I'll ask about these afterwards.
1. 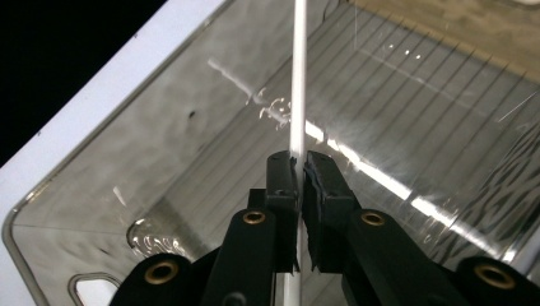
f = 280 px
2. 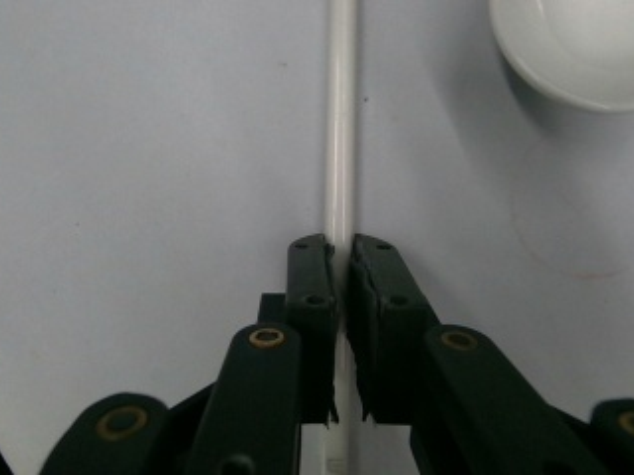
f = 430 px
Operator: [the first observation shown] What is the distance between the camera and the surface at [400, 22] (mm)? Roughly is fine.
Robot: 195 mm from the camera.
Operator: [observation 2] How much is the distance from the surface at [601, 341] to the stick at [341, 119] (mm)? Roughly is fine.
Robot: Somewhere around 85 mm.
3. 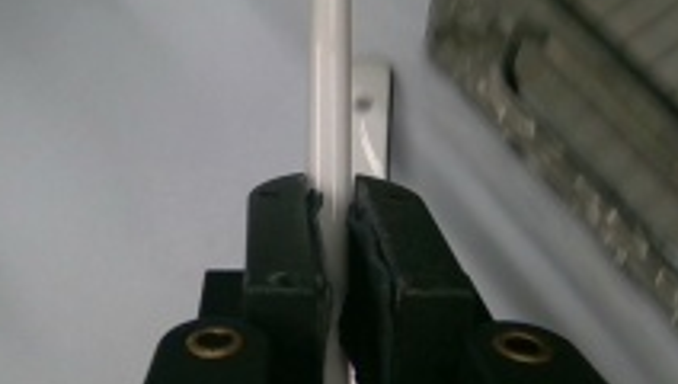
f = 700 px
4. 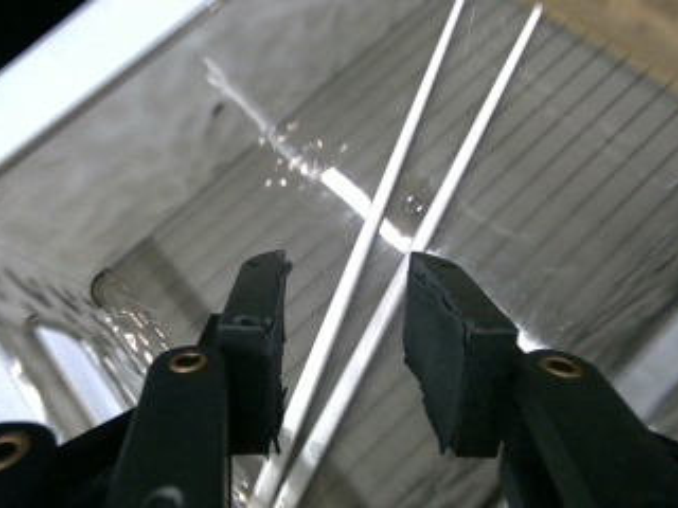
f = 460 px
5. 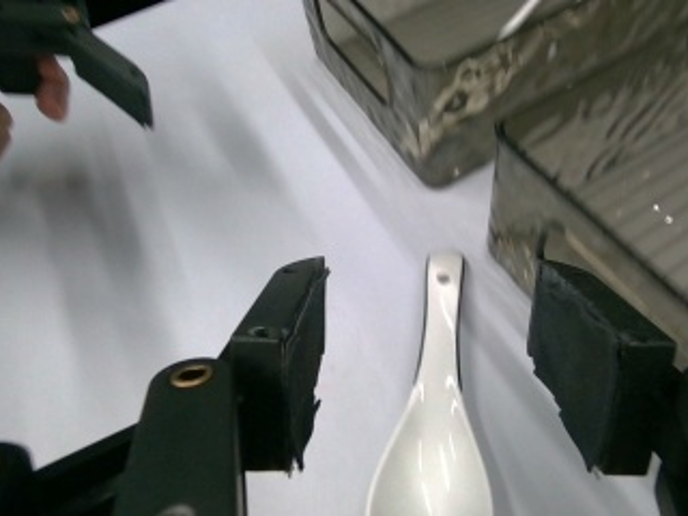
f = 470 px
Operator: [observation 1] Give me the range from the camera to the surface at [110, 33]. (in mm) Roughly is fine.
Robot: Maybe 272 mm.
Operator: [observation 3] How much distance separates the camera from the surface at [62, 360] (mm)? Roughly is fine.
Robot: 203 mm from the camera.
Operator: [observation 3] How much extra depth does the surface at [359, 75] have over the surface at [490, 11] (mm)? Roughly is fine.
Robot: Looks like 51 mm.
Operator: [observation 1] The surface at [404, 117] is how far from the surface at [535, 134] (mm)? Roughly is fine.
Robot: Best guess: 67 mm.
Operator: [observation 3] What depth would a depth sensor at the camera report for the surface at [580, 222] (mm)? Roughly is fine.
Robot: Close to 207 mm.
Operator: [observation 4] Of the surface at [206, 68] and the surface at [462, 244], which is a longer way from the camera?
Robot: The surface at [462, 244], I'd say.
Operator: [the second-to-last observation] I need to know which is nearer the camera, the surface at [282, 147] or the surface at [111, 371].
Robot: the surface at [111, 371]
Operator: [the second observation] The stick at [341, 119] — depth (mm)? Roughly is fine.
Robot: It's 106 mm away.
